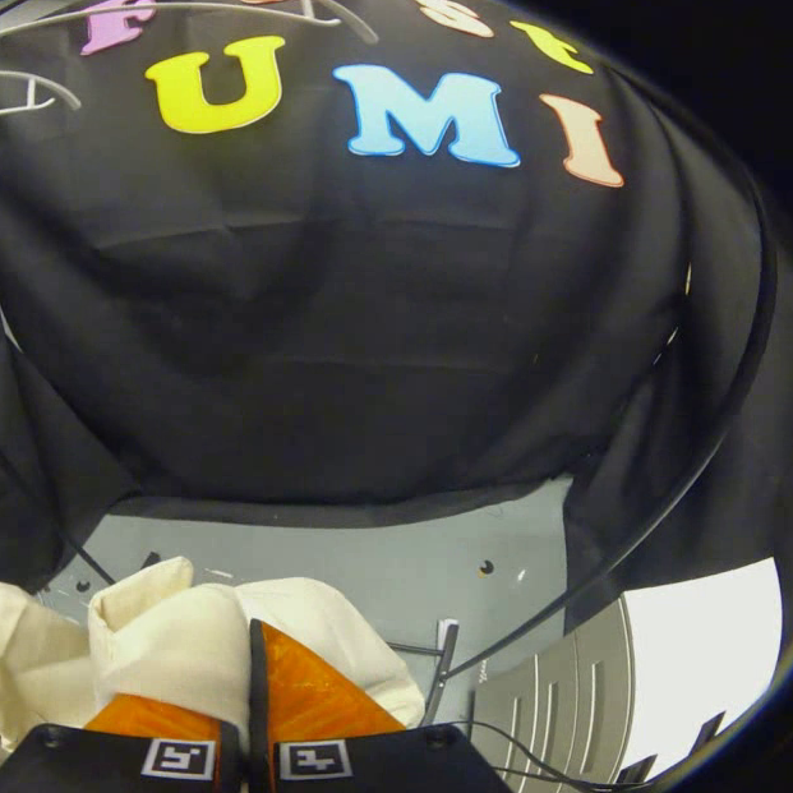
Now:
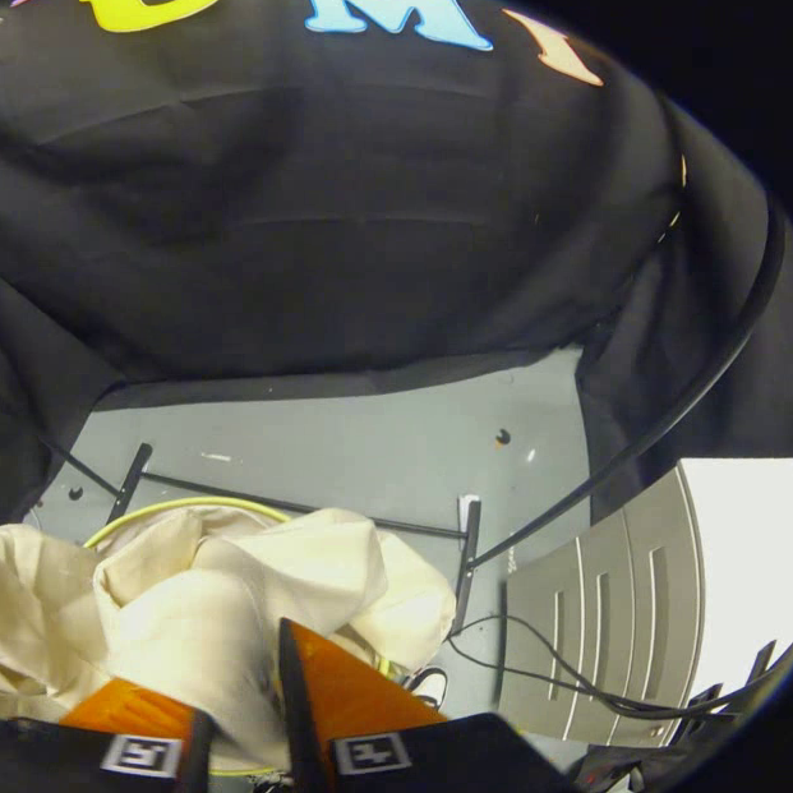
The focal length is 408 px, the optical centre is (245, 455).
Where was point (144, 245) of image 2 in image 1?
[181, 373]
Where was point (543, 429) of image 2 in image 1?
[525, 559]
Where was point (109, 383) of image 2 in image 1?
[126, 491]
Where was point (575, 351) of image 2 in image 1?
[565, 481]
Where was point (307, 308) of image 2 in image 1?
[317, 444]
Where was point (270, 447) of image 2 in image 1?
[269, 567]
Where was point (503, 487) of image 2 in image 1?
[481, 611]
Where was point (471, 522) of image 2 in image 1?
[448, 642]
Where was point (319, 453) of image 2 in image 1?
[314, 576]
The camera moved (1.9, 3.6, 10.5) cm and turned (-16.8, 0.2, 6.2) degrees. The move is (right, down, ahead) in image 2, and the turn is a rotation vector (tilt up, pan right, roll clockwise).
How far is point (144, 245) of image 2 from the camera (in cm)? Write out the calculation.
Same point in image 1: (181, 373)
Lens distortion: too large to triangulate
Depth ≈ 75.0 cm
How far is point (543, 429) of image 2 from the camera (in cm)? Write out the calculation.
Same point in image 1: (525, 559)
Lens distortion: too large to triangulate
Depth ≈ 87.7 cm
